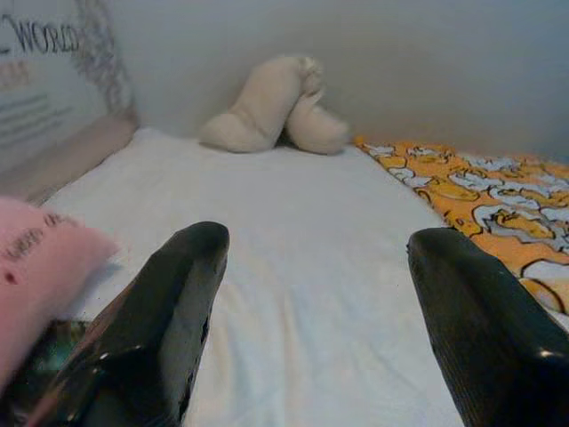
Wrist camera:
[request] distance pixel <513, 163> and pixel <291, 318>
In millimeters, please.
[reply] Looks like 1239 millimeters.
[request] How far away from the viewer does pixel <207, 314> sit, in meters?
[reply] Roughly 0.090 meters.
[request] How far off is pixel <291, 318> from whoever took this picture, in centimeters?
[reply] I'd say 42.7 centimeters.
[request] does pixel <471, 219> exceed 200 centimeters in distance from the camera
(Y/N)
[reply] N.
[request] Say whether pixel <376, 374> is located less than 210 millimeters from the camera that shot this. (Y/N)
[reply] N.
